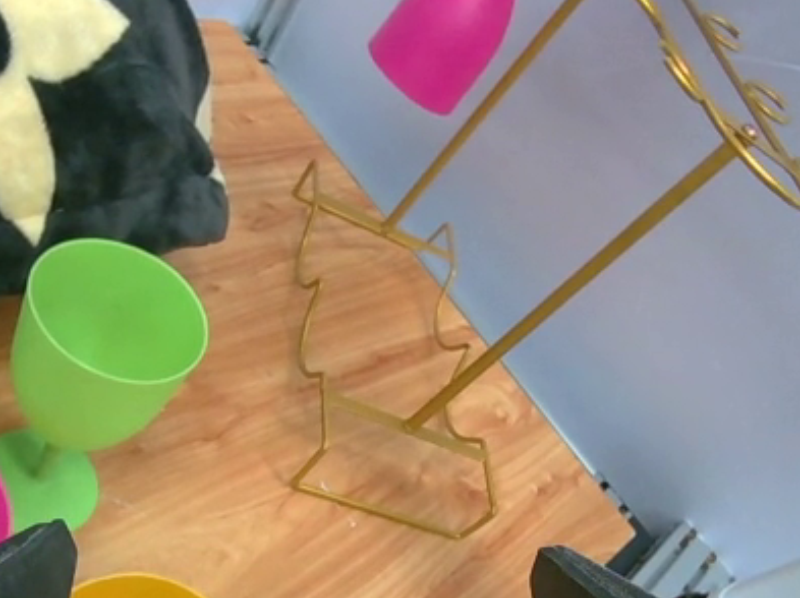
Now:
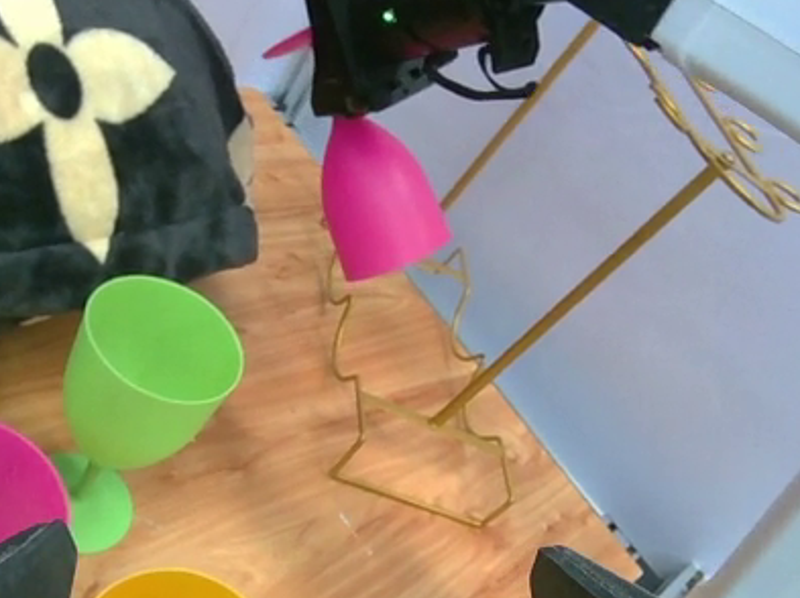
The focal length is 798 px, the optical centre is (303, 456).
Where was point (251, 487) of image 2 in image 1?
[227, 457]
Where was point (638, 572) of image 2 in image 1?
[631, 533]
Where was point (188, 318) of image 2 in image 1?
[146, 283]
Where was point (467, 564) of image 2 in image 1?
[455, 531]
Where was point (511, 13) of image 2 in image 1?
out of view
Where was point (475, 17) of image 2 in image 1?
out of view
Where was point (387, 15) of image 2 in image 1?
out of view
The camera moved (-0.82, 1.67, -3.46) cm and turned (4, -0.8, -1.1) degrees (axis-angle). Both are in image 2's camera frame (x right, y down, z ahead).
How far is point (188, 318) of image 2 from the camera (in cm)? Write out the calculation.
Same point in image 1: (146, 283)
Lens distortion: small
With the camera's turn undone = (146, 283) rotated by (-4, 0.8, 1.1) degrees = (162, 338)
Disparity in x = 162 − 188 = -26 px
Pixels from centre = 162 − 303 = -141 px
Depth = (focal length × move right − pixels from centre × move ahead) ÷ disparity = (798 × (-0.82) − (-141) × (-3.46)) ÷ (-26) = (-654.36 − 487.86) ÷ (-26) = -1142.22 ÷ (-26) = 43.9 cm
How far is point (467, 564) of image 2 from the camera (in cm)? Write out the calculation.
Same point in image 1: (455, 531)
Lens distortion: small
With the camera's turn undone = (455, 531) rotated by (-4, 0.8, 1.1) degrees = (466, 591)
Disparity in y = 591 − 564 = 27 px
Pixels from centre = 591 − 456 = 135 px
Depth = (focal length × move down − pixels from centre × move ahead) ÷ disparity = (798 × 1.67 − 135 × (-3.46)) ÷ 27 = (1332.66 − (-467.1)) ÷ 27 = 1799.76 ÷ 27 = 66.7 cm
